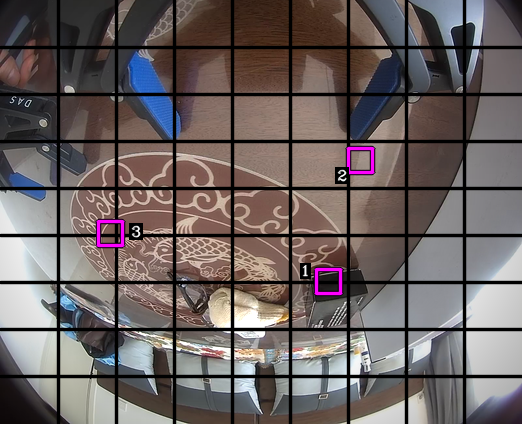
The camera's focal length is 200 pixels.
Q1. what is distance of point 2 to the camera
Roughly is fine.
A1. 0.13 m or so.

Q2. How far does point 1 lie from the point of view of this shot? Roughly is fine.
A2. The depth is 0.19 m.

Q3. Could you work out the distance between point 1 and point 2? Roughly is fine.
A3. Around 0.13 m, point to point.

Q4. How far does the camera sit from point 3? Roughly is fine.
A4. That's 0.17 m.

